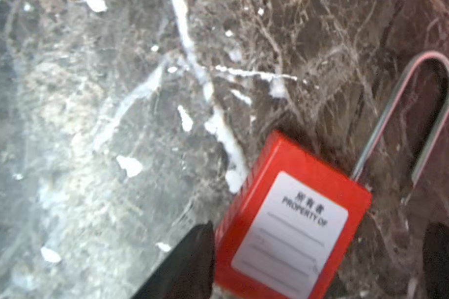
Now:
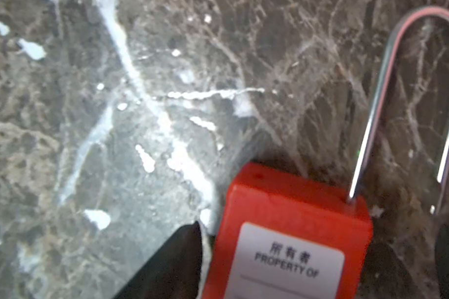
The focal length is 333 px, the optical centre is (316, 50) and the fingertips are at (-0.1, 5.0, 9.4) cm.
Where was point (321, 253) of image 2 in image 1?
[332, 208]
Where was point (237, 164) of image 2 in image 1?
[264, 135]
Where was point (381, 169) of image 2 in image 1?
[375, 156]
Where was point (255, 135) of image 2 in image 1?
[283, 113]
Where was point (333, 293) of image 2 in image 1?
[334, 241]
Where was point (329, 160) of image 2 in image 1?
[338, 143]
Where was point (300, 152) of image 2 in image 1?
[316, 133]
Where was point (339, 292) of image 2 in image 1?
[338, 241]
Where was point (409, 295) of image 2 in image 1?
[380, 257]
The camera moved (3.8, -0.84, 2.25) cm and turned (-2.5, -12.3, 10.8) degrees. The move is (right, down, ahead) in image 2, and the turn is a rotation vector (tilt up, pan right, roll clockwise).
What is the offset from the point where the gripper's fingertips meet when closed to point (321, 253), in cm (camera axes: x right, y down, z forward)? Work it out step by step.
Same point in image 1: (332, 208)
Lens distortion: small
With the camera's turn undone = (332, 208) rotated by (2.5, 12.3, -10.8) degrees = (433, 184)
Shift in x = 433 - 321 = 112 px
Pixels from centre = 433 - 316 = 117 px
Depth = (focal length * move right - pixels from centre * move ahead) / shift = (333 * 3.8 - 117 * 2.25) / 112 = (1265.4 - 263.25) / 112 = 1002.15 / 112 = 8.9 cm
Right of the camera ~ 0.2 cm
Down from the camera ~ 5.0 cm
Offset = (right, down, depth) - fingertips = (0.2, 5.0, 8.9) - (-0.1, 5.0, 9.4) = (0.3, 0.0, -0.5) cm
Would the fingertips close on that exact spot? yes
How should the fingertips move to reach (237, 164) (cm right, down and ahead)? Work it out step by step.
Same point in image 1: (264, 135)
Lens distortion: small
With the camera's turn undone = (264, 135) rotated by (2.5, 12.3, -10.8) degrees = (351, 121)
Shift in x = 351 - 237 = 114 px
Pixels from centre = 351 - 316 = 35 px
Depth = (focal length * move right - pixels from centre * move ahead) / shift = (333 * 3.8 - 35 * 2.25) / 114 = (1265.4 - 78.75) / 114 = 1186.65 / 114 = 10.4 cm
Right of the camera ~ -2.5 cm
Down from the camera ~ 3.3 cm
Offset = (right, down, depth) - fingertips = (-2.5, 3.3, 10.4) - (-0.1, 5.0, 9.4) = (-2.4, -1.7, 1.0) cm
Would the fingertips close on that exact spot? no
